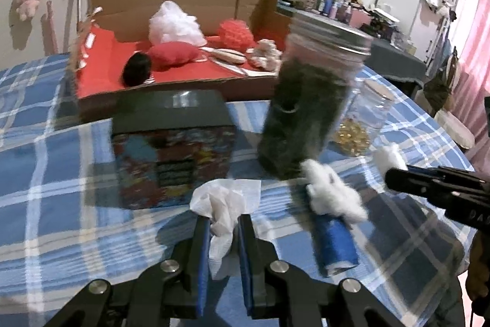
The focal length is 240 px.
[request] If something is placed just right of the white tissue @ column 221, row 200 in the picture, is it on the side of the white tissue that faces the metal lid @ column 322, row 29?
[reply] yes
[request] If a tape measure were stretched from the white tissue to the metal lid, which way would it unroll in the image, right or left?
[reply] right
